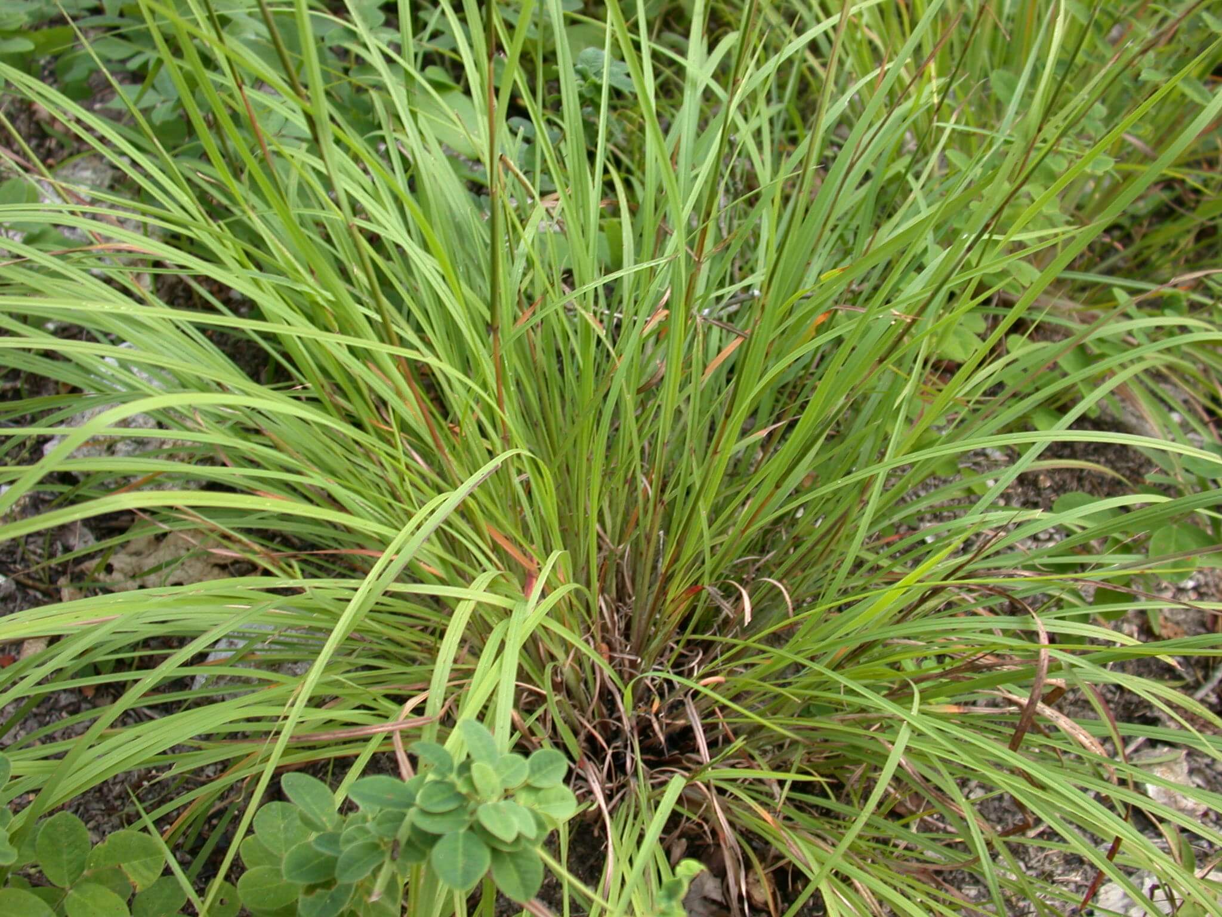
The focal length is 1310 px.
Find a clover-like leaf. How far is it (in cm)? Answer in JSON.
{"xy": [132, 856], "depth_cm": 36.4}
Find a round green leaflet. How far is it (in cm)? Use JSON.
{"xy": [62, 849], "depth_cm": 36.3}
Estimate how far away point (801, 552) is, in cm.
44.6
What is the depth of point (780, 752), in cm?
44.2
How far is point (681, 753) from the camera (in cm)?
44.7
